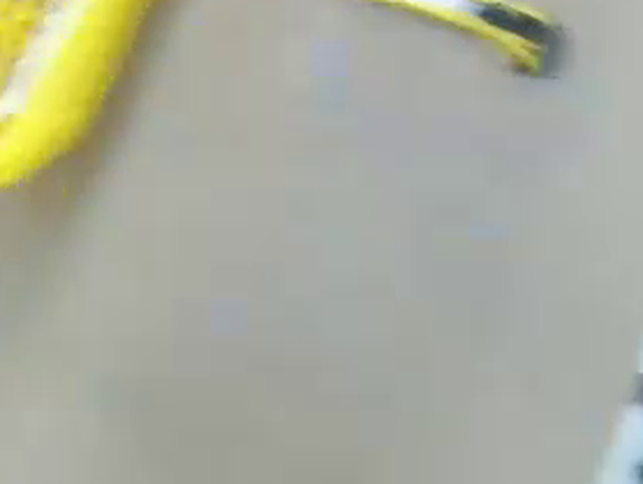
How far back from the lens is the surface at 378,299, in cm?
45.4cm
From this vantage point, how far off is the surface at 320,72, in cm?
45.6cm
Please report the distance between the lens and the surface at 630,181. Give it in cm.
47.5cm
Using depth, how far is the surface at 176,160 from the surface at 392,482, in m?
0.212m
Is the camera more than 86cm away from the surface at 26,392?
Nope
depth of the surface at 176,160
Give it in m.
0.445m
